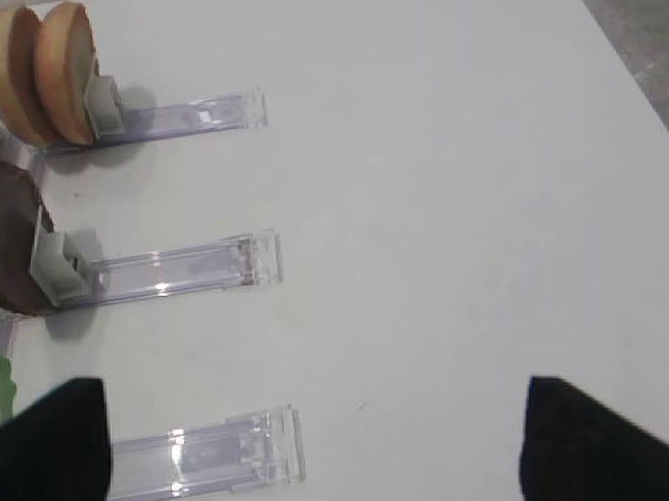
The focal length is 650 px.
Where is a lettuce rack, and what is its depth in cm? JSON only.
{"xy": [207, 452], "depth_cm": 33.8}
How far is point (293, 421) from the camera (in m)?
0.343
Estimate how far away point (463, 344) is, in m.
0.360
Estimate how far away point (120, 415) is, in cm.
35.5
